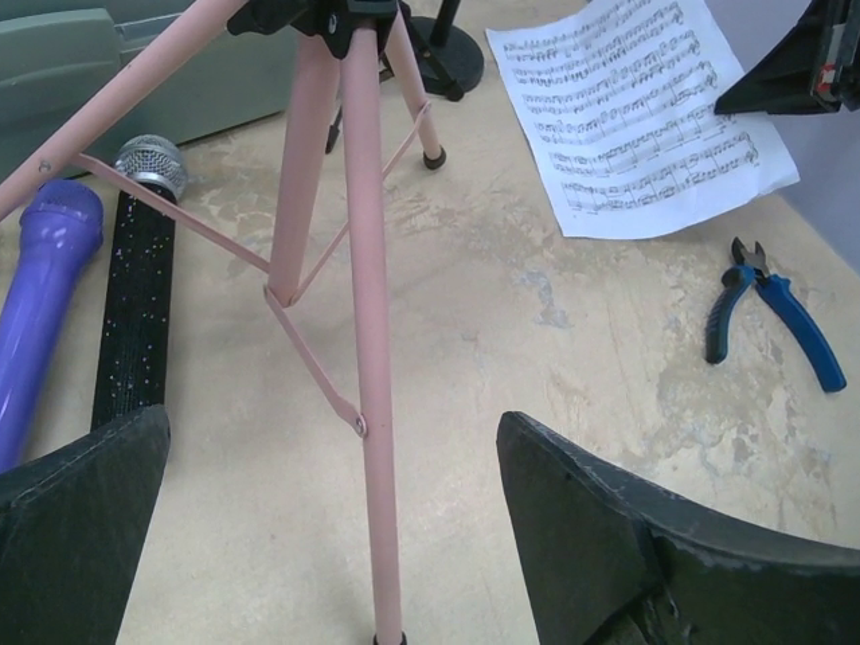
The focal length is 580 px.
1. When the pink metal tripod leg at (359,66) is pulled away from the purple microphone at (62,218), which side of the pink metal tripod leg at (359,66) goes first, right or left?
right
2. If the wrist turned the camera away from the black microphone at (149,160), would it be turning right or left?
right
3. If I flick the purple microphone at (62,218) sideways toward whichever left-or-right border of the image is closest, does it go right or left?
left
4. Does moving the black microphone at (149,160) rightward, as the camera sees it, eat into the gap between it and the pink metal tripod leg at (359,66)?
yes
5. Which direction should the pink metal tripod leg at (359,66) be pushed, toward the camera or away from the camera, so it ends up the same distance from the lens as the purple microphone at (62,218)?
away from the camera
6. In a re-render with exponential distance fog, which would show weaker contrast, the pink metal tripod leg at (359,66) or the black microphone at (149,160)?
the black microphone
